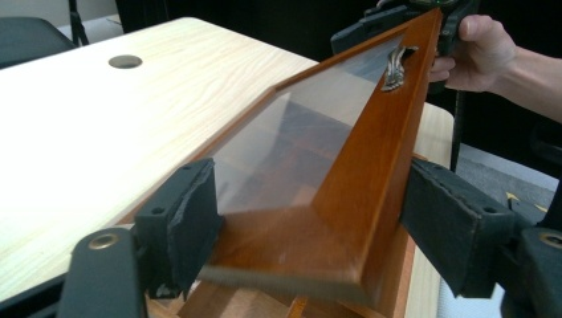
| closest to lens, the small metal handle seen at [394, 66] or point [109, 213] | The small metal handle seen at [394, 66]. |
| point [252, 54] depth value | 564 mm. |
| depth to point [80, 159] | 305 mm. |
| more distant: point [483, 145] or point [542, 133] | Point [483, 145]. |
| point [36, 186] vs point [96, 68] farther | Point [96, 68]. |
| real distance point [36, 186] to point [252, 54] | 412 mm. |
